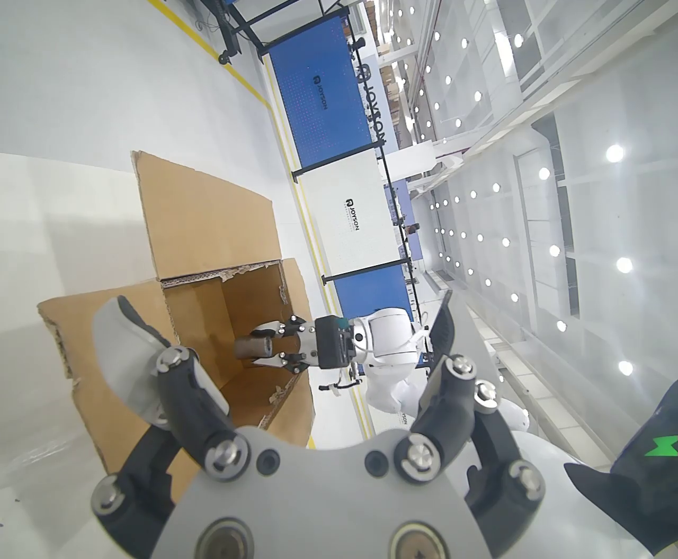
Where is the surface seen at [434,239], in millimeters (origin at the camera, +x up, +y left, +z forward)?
(1285, -3126, 7165)

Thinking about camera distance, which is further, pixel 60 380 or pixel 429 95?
pixel 429 95

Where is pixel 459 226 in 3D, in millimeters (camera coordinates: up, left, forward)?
(1589, -3748, 6936)

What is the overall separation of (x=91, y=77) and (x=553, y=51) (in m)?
5.489

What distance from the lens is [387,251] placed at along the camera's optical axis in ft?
10.075

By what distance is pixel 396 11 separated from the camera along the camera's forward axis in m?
5.532

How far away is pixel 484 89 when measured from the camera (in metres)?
4.729

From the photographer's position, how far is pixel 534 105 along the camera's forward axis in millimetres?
3702

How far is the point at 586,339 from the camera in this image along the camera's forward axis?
420.5 cm

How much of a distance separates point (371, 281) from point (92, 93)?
288.0 centimetres

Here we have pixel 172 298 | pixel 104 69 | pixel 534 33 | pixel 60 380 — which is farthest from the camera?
pixel 534 33

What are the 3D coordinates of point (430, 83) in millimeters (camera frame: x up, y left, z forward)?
(5105, -2709, 6202)

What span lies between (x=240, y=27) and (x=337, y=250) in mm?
2497

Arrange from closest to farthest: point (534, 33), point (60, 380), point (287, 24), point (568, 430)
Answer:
point (60, 380) < point (287, 24) < point (534, 33) < point (568, 430)

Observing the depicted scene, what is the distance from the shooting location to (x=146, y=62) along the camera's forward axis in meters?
1.228

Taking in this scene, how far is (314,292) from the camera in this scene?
9.921 ft

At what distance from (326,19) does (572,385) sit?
6.849 metres

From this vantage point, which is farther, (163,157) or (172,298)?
(163,157)

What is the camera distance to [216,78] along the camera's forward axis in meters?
1.890

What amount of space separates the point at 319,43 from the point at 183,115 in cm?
222.8

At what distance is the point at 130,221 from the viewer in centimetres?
37.9

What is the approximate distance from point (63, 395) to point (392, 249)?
305.7 centimetres

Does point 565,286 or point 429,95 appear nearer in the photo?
point 565,286
